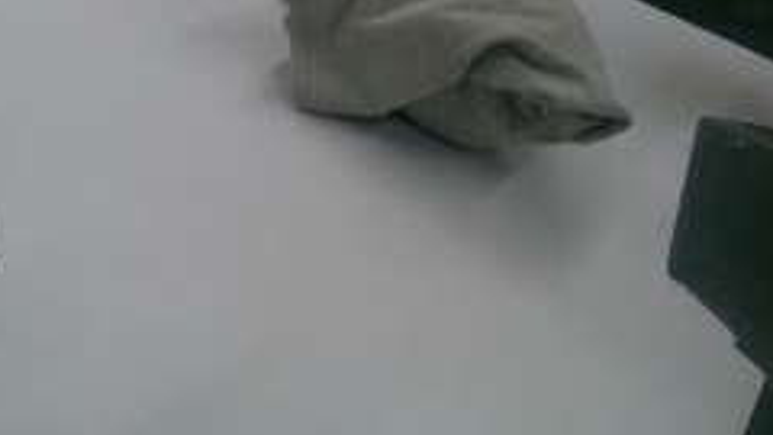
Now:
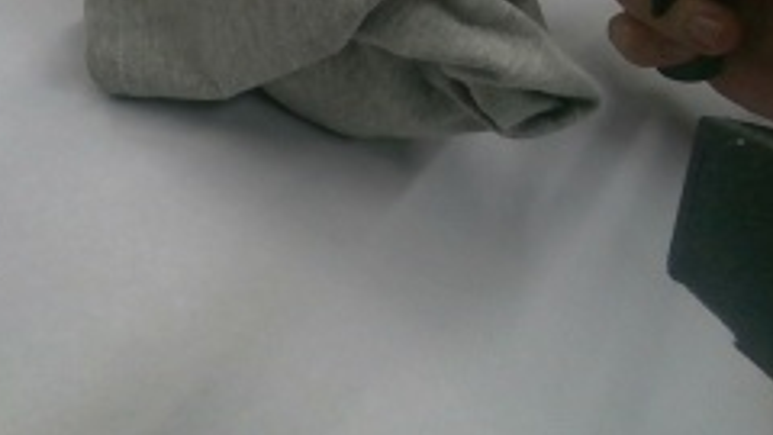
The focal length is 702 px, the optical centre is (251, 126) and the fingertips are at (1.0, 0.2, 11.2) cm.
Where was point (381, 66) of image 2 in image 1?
[484, 94]
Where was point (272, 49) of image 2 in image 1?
[413, 83]
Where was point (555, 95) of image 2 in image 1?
[596, 115]
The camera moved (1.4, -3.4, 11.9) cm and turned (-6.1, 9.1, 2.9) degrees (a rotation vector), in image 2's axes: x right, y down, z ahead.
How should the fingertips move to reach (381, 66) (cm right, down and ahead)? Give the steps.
In image 1: (484, 94)
Lens distortion: small
Without the rotation = (484, 94) rotated by (6.1, -9.1, -2.9) degrees = (364, 12)
Disparity in y = 12 - 66 = -54 px
Pixels from centre = 12 - 126 = -114 px
Depth = (focal length * move down - pixels from centre * move ahead) / disparity = (702 * (-3.4) - (-114) * 11.9) / (-54) = (-2386.8 - (-1356.6)) / (-54) = -1030.2 / (-54) = 19.1 cm
Right of the camera = (x - centre x) * depth / focal length = (381 - 251) * 19.1 / 702 = 3.5 cm
Down from the camera = (y - centre y) * depth / focal length = (66 - 126) * 19.1 / 702 = -1.6 cm
Offset = (right, down, depth) - fingertips = (3.5, -1.6, 19.1) - (1.0, 0.2, 11.2) = (2.5, -1.8, 7.9) cm
Between the fingers? no
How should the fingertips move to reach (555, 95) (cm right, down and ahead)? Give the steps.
In image 1: (596, 115)
Lens distortion: small
Without the rotation = (596, 115) rotated by (6.1, -9.1, -2.9) degrees = (466, 29)
Disparity in x = 466 - 555 = -89 px
Pixels from centre = 466 - 251 = 215 px
Depth = (focal length * move right - pixels from centre * move ahead) / disparity = (702 * 1.4 - 215 * 11.9) / (-89) = (982.8 - 2558.5) / (-89) = -1575.7 / (-89) = 17.7 cm
Right of the camera = (x - centre x) * depth / focal length = (555 - 251) * 17.7 / 702 = 7.7 cm
Down from the camera = (y - centre y) * depth / focal length = (95 - 126) * 17.7 / 702 = -0.8 cm
Offset = (right, down, depth) - fingertips = (7.7, -0.8, 17.7) - (1.0, 0.2, 11.2) = (6.7, -1.0, 6.5) cm
Between the fingers? no
